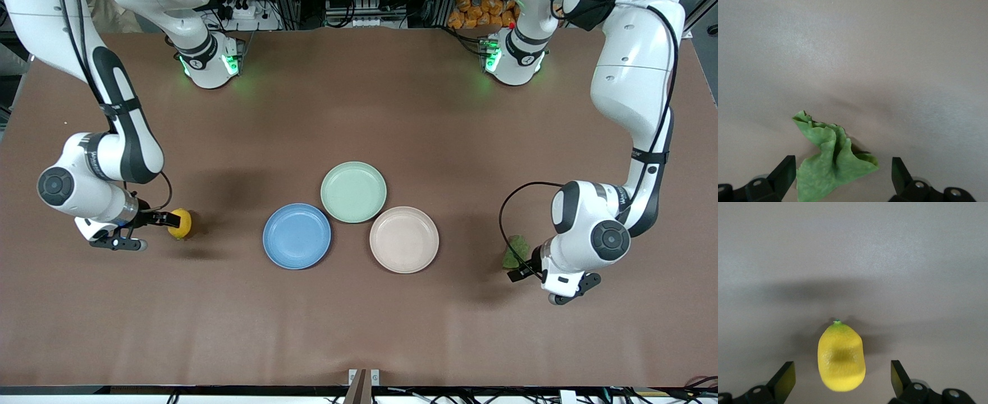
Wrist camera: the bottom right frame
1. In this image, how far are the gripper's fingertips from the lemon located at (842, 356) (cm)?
2.1 cm
